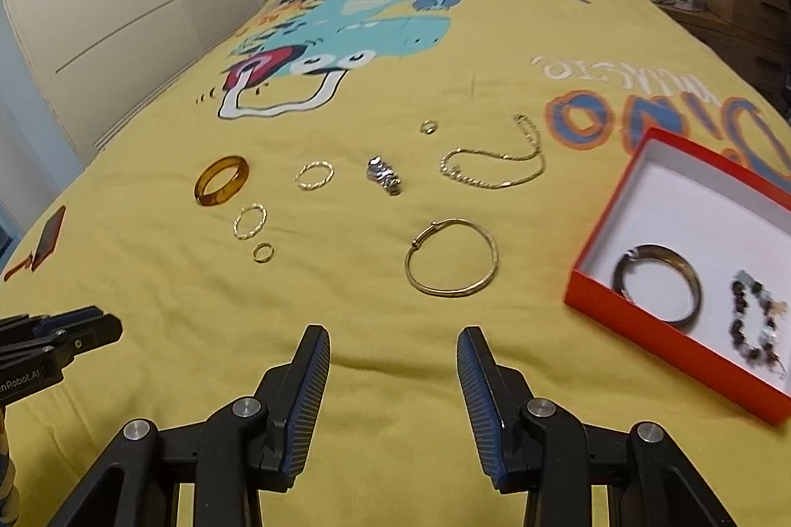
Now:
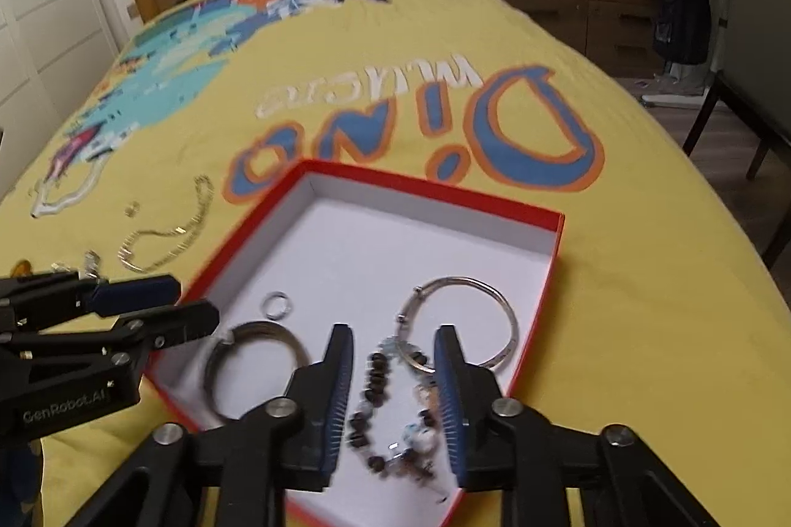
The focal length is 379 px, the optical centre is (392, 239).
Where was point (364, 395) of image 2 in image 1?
[735, 308]
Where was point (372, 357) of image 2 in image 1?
[733, 283]
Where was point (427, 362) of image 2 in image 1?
[760, 291]
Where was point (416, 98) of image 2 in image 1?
[683, 102]
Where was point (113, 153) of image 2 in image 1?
[348, 72]
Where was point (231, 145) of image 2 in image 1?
[532, 95]
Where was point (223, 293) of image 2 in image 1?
[614, 220]
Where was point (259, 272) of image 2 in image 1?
[629, 209]
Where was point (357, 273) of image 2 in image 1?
[702, 225]
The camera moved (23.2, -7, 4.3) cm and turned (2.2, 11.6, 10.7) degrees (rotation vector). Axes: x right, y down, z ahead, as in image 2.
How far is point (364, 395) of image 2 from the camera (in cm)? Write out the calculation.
Match in image 1: (735, 308)
Lens distortion: too large to triangulate
Estimated depth ≈ 19.4 cm
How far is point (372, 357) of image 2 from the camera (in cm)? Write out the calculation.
Match in image 1: (733, 283)
Lens distortion: too large to triangulate
Estimated depth ≈ 20.8 cm
